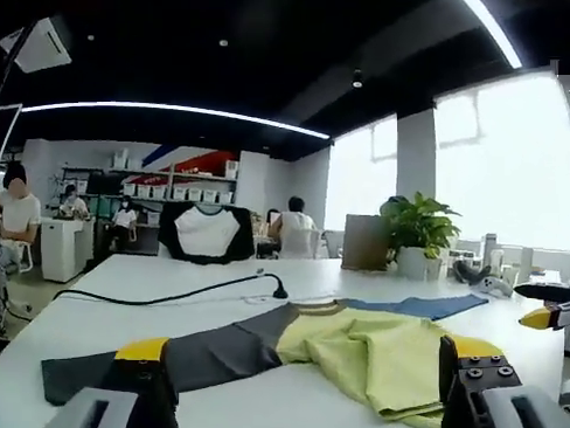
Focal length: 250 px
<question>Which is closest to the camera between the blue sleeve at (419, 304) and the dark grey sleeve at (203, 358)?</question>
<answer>dark grey sleeve</answer>
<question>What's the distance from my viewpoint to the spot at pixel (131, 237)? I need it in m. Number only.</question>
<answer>4.030</answer>
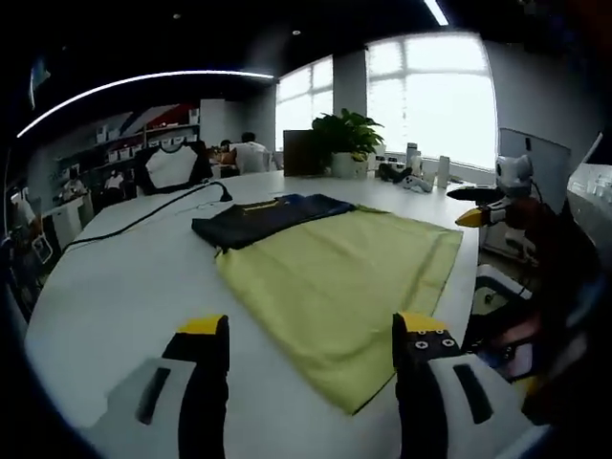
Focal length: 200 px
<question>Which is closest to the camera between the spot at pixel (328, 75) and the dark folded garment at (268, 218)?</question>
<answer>dark folded garment at (268, 218)</answer>
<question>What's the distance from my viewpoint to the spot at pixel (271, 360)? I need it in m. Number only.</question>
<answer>0.118</answer>
